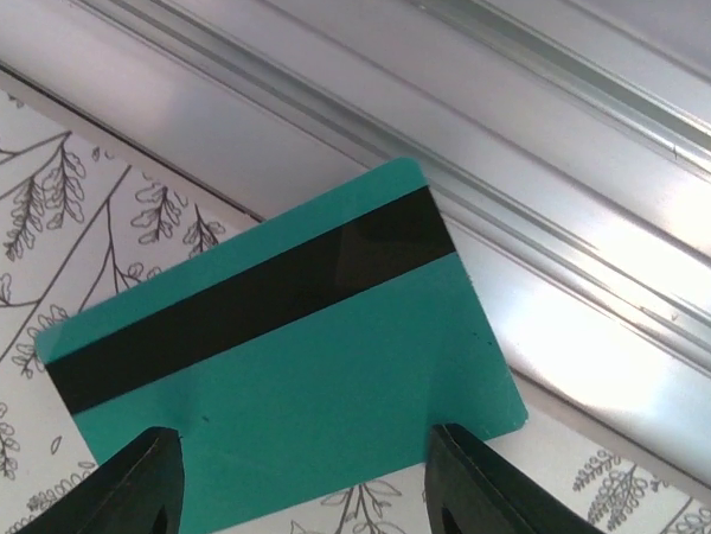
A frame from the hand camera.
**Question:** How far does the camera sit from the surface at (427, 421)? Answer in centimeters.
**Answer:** Roughly 9.4 centimeters

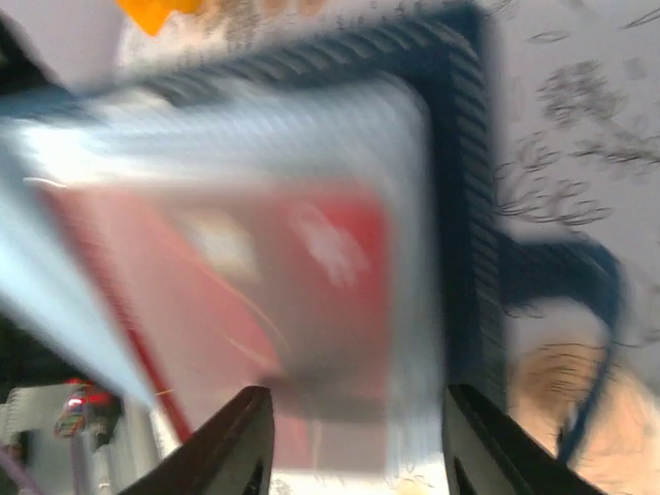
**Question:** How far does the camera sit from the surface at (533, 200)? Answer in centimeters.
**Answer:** Roughly 12.4 centimeters

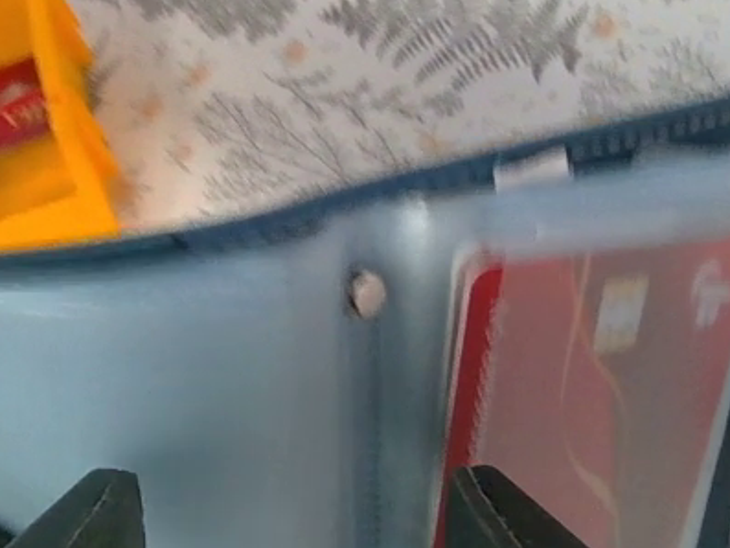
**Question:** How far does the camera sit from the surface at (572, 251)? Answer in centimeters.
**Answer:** Roughly 10.1 centimeters

